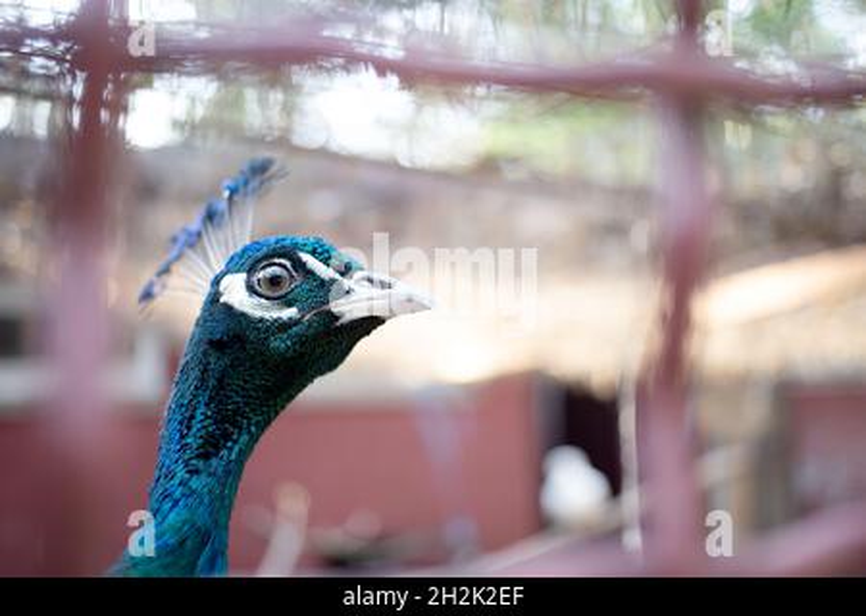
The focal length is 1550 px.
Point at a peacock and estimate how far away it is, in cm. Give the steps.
Position in the image: (245, 359)
Opposite edges: (164, 574), (283, 174)
Size in the image = √((283 - 164)² + (574 - 174)²) = 417 px
Real size ≈ 16.5 cm
Distance from the camera = focal length × real size / size in the image = 1550 × 16.5 / 417 = 61.3 cm
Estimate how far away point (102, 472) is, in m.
0.49
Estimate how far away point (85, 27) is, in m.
0.51
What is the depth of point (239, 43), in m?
0.54
